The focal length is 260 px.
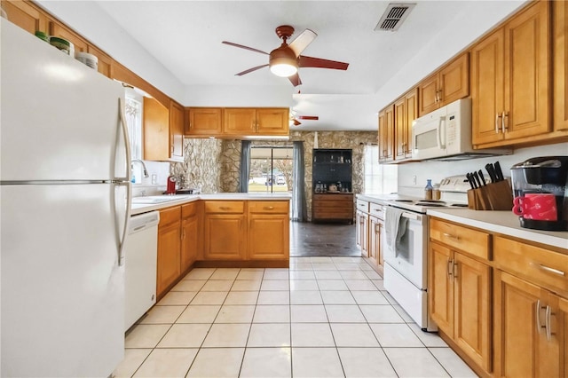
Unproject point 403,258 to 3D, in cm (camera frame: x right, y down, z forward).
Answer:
(104, 60, 227)

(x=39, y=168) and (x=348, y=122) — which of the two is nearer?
(x=39, y=168)

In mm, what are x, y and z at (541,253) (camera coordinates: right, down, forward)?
(1048, 262, 1065)

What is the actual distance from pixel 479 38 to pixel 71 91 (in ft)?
8.39

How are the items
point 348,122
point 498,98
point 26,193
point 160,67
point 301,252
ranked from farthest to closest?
point 348,122
point 301,252
point 160,67
point 498,98
point 26,193

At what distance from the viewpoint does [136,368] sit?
155 cm

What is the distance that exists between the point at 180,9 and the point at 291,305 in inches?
102

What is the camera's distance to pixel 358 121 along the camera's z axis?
6.22 metres

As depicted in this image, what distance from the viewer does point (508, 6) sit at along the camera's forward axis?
1.65 metres

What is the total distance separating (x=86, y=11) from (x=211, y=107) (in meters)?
1.88

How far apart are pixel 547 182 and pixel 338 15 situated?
5.88ft

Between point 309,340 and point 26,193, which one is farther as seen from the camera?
point 309,340

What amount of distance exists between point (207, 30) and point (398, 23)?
63.9 inches

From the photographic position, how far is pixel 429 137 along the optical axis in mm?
2502

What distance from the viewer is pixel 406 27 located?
88.7 inches

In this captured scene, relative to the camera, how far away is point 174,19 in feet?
7.09

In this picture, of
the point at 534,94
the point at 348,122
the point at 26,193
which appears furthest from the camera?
the point at 348,122

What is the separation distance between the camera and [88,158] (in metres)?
1.18

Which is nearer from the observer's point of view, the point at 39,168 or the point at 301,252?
the point at 39,168

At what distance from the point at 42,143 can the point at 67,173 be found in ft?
0.50

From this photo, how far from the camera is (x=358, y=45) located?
2568mm

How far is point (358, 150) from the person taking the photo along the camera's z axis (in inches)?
294

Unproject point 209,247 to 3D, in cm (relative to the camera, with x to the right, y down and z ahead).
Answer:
(-95, 74, 334)
